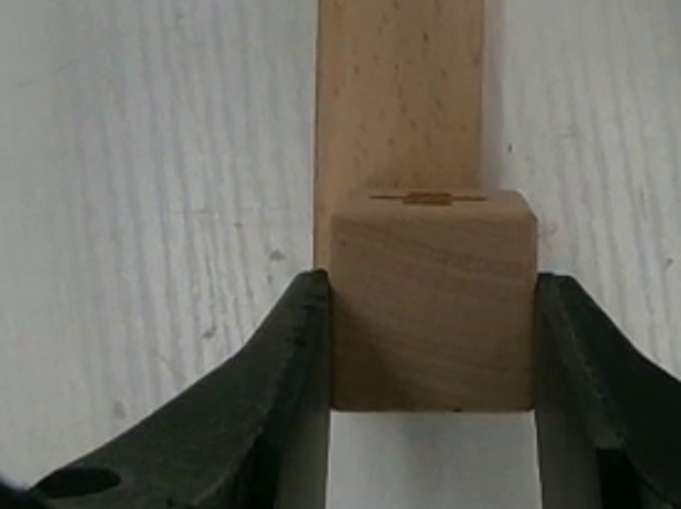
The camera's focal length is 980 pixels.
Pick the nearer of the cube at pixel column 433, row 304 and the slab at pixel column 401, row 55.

Closer: the cube

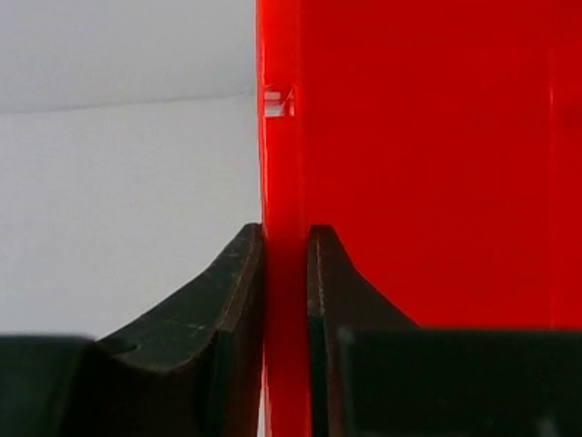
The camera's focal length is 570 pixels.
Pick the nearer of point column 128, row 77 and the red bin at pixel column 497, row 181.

Closer: the red bin at pixel column 497, row 181

